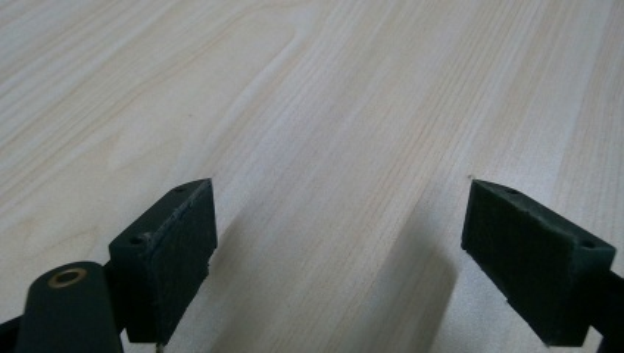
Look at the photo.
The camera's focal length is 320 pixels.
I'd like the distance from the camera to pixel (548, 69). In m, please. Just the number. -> 0.143
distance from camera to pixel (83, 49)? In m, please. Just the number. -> 0.141
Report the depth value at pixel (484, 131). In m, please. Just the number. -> 0.129
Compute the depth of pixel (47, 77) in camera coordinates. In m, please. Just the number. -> 0.134
